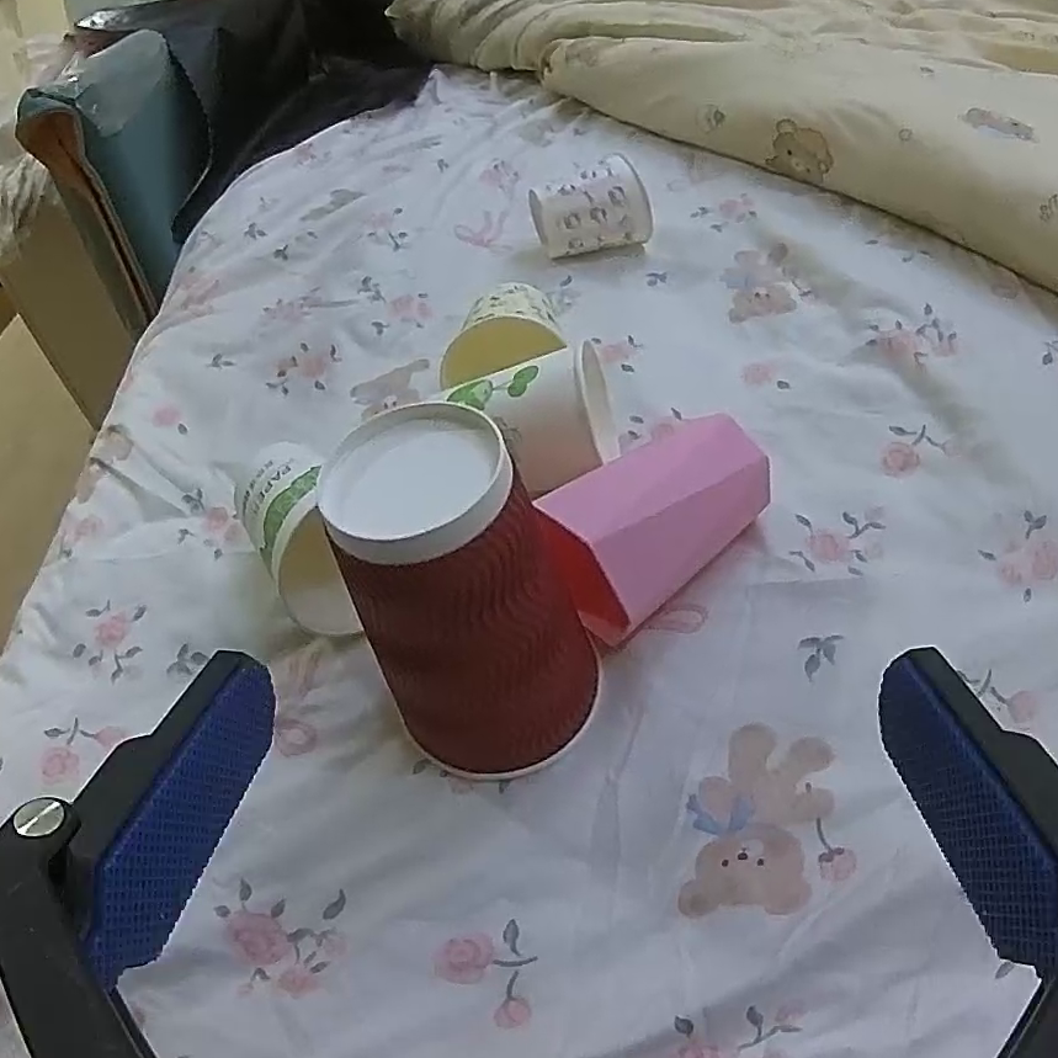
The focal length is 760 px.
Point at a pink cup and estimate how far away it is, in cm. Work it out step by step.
Location: (669, 525)
Edge pixels: (620, 456), (697, 574)
Apparent size = √((697 - 620)² + (574 - 456)²) = 141 px
Actual size ≈ 5.6 cm
Distance from the camera = focal length × actual size / apparent size = 760 × 5.6 / 141 = 30.2 cm
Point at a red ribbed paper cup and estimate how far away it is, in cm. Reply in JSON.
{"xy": [472, 599], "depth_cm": 21.5}
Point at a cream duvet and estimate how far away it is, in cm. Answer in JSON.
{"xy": [1038, 143], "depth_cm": 40.5}
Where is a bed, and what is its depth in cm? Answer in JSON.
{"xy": [730, 981], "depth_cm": 19.1}
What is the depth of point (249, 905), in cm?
22.6
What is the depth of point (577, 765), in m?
0.265
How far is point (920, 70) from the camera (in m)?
0.512
